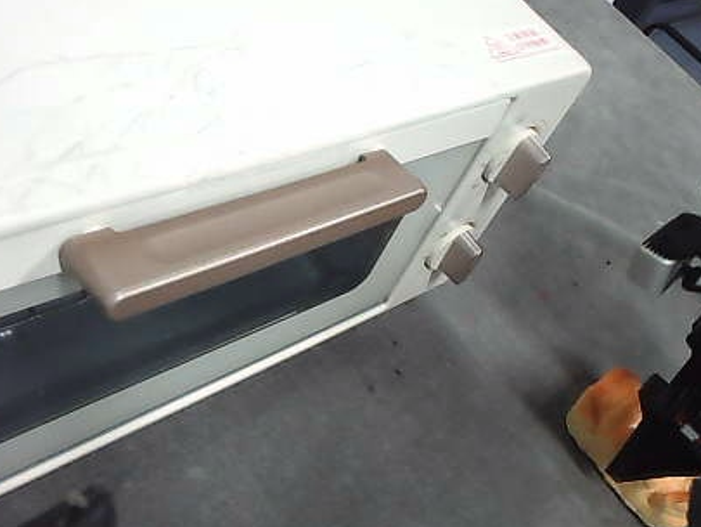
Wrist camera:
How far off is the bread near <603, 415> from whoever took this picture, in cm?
48.4 cm
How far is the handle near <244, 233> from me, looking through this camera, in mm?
260 mm
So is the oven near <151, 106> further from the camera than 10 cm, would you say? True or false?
true
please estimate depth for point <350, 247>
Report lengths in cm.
38.5 cm
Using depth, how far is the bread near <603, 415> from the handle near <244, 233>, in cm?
31.4 cm
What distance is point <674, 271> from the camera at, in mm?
418 mm
